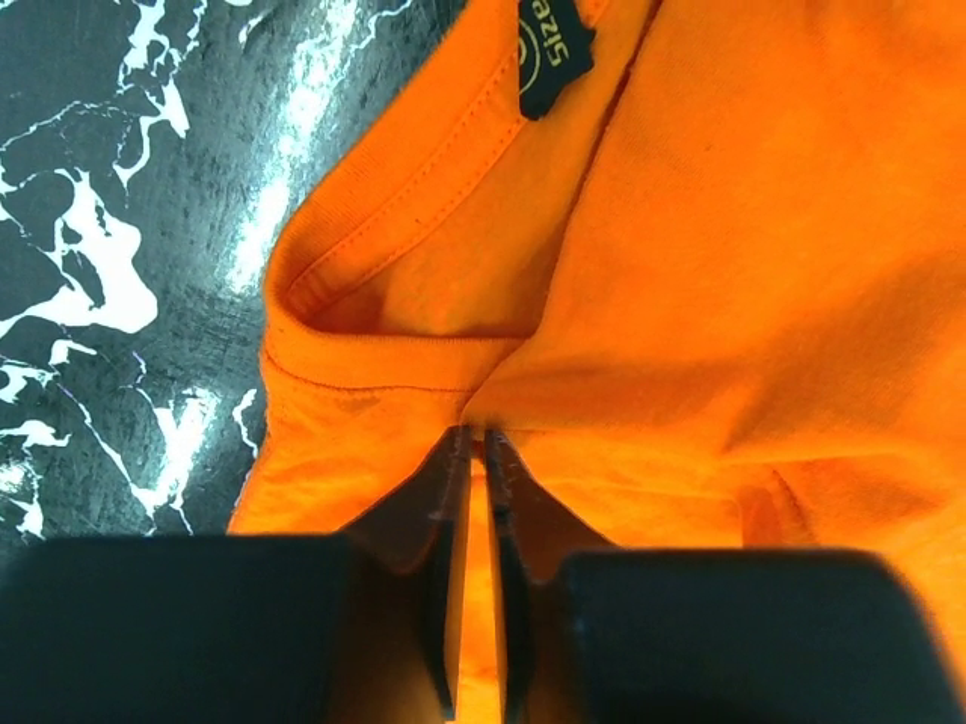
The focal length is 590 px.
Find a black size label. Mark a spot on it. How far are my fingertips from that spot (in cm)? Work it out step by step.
Where the fingertips would meet: at (477, 443), depth ≈ 14.9 cm
Black size label: at (554, 55), depth ≈ 9.8 cm
Forward = object depth - fingertip depth = 9.8 - 14.9 = -5.1 cm
Right of the fingertips ≈ 1.4 cm
Down from the fingertips ≈ -7.2 cm
Total distance = √(forward² + right² + down²) = √((-5.1)² + 1.4² + (-7.2)²) = 8.9 cm
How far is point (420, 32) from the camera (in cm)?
10.9
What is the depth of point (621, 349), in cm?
13.2
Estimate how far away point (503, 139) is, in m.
0.11
